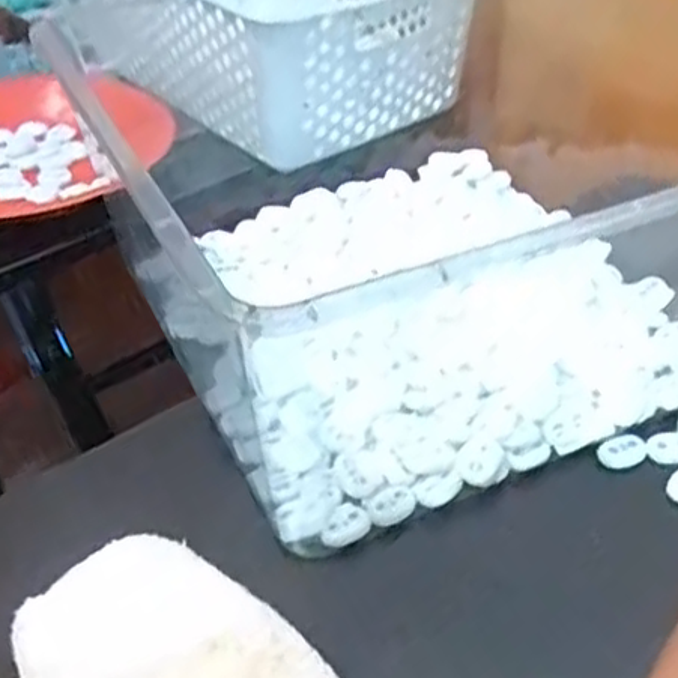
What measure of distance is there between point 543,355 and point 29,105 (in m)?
0.42

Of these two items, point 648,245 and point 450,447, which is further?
point 648,245

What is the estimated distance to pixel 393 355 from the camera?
1.462 ft

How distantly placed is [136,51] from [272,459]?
1.407ft

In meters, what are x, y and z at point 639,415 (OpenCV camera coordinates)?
(0.140, 0.036, 0.430)

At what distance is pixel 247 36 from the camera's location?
1.890ft

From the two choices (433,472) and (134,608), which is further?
(433,472)

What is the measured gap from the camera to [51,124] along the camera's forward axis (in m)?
0.65

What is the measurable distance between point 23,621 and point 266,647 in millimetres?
84

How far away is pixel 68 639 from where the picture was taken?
1.008 ft

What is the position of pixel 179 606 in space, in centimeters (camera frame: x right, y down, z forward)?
(-5.4, 9.1, 31.4)

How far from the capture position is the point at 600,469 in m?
0.41

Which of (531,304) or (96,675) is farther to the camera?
(531,304)

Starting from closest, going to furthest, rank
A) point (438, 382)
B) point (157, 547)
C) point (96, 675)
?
point (96, 675) < point (157, 547) < point (438, 382)

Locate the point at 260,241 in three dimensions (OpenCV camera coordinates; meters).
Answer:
(-0.047, -0.059, 0.552)

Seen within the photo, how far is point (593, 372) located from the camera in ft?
1.46

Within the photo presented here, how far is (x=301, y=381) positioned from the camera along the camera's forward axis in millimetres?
435

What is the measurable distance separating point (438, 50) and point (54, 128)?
10.94 inches

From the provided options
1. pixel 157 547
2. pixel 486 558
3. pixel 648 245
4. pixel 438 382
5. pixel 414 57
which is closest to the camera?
pixel 157 547

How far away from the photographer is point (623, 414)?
429 mm

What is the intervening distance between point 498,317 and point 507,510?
11.3cm

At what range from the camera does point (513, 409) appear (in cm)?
42.0

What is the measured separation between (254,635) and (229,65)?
41.6 centimetres
